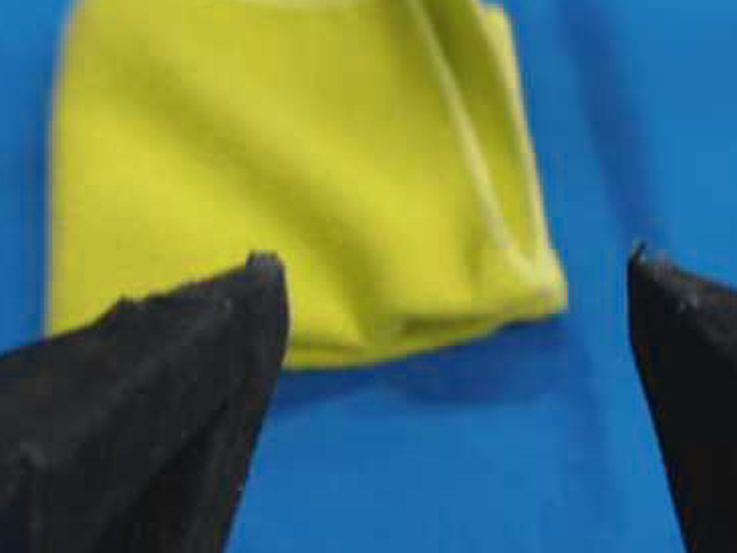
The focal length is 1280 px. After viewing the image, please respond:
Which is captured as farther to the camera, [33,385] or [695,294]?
[695,294]

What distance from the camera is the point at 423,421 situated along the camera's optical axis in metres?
0.358

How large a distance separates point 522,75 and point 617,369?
11.2 cm

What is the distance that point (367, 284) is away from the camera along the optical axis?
0.360m

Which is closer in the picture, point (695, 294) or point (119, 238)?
point (695, 294)

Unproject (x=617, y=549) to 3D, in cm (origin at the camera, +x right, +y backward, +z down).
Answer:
(6.5, -33.1, 7.1)

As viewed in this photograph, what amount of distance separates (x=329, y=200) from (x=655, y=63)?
0.123 meters

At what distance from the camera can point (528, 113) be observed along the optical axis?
1.345 ft

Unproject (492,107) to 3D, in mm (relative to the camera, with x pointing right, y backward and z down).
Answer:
(37, -384, -51)

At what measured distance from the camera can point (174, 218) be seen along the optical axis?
37.9 cm

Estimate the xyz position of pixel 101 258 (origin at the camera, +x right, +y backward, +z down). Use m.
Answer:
(-0.077, -0.375, -0.005)

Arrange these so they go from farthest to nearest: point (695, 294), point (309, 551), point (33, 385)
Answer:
point (309, 551) → point (695, 294) → point (33, 385)

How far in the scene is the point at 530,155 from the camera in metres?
0.373

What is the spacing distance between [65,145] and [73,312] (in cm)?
5.8

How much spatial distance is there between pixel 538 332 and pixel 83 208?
0.138 meters

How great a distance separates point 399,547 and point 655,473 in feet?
0.233

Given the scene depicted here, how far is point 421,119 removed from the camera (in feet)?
1.277

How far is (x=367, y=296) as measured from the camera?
360mm

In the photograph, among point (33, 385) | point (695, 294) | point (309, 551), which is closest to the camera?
point (33, 385)

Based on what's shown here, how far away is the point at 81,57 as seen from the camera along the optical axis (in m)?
0.405

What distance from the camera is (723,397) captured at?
0.111 m

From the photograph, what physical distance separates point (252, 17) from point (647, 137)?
13.3cm

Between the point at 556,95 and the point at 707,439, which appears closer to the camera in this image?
the point at 707,439
